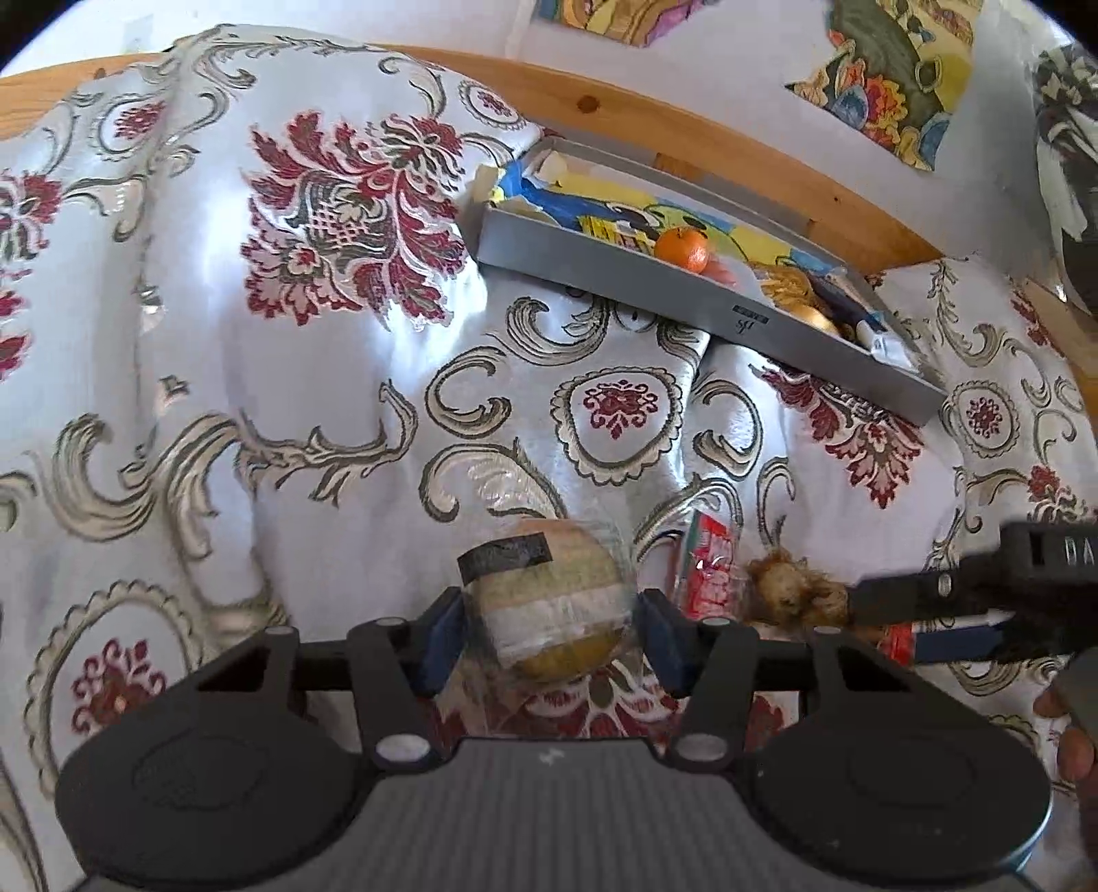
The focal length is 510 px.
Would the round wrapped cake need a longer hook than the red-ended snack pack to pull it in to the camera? no
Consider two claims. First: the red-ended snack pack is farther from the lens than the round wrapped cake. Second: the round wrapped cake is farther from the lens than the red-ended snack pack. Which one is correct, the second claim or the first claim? the first claim
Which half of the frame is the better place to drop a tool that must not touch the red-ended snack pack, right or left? left
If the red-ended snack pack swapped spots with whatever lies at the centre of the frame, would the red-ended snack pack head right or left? left
